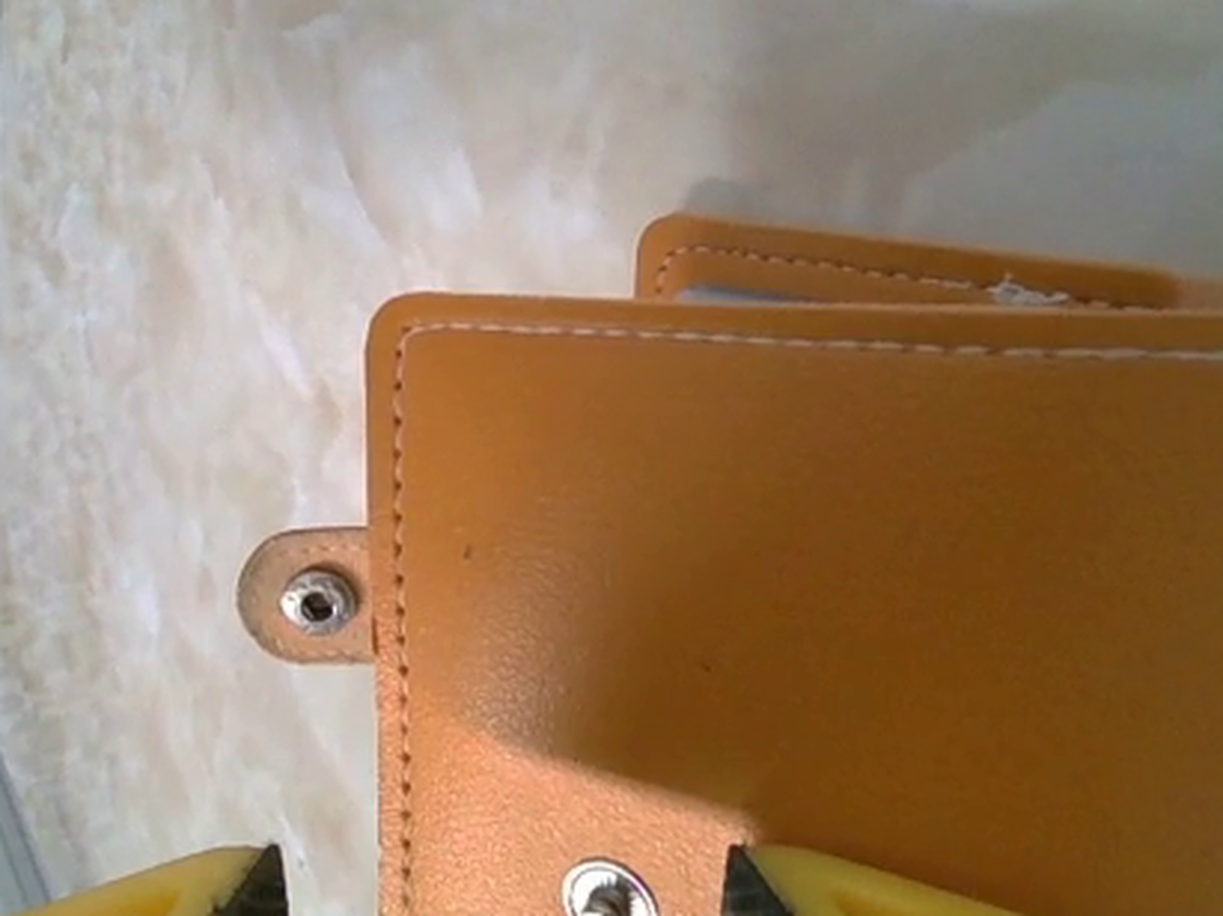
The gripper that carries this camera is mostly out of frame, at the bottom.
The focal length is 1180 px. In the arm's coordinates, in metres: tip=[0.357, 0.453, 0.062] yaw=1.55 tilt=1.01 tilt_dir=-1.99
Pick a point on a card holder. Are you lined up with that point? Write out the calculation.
Card holder: at (888, 599)
Where the gripper would land if it went straight down: (616, 867)
Gap right in the image ≈ 0.018 m
Gap up in the image ≈ 0.025 m
Image right, in the arm's axes = (cos(yaw), sin(yaw)) = (cos(1.55), sin(1.55)) = (0.021, 1.000)
Image up, in the arm's axes = (-sin(yaw), cos(yaw)) = (-1.000, 0.021)
Move = gap right × image right + gap up × image up = 0.018 × (0.021, 1.000) + 0.025 × (-1.000, 0.021) = (-0.025, 0.019) m
New position = tip + move = (0.357, 0.453) + (-0.025, 0.019) = (0.332, 0.472) m
Distance to move = √((-0.025)² + 0.019²) = 0.031 m
Lined up (within 0.02 m)? 0.031 ≥ 0.02, so no
